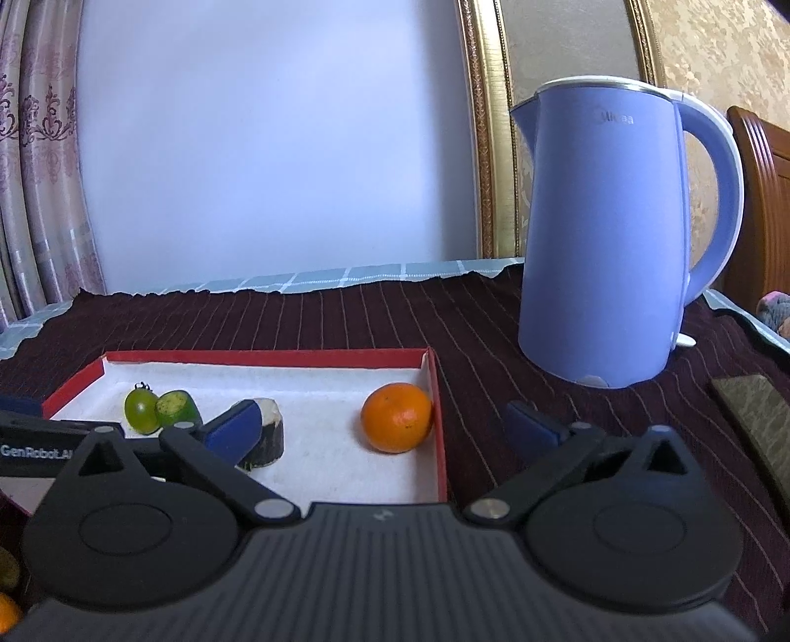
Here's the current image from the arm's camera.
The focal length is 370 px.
In a swap of the green fruit located at (141, 402) and the blue kettle, is the blue kettle's trip across the image toward the right or left?
Answer:
left
If the image is covered over from the top downward, is the blue kettle hidden before the green fruit located at (141, 402)?
Answer:
yes
Tallying items from right to left across the image, does the blue kettle get tallied before the green fruit located at (141, 402)?
Answer:
yes
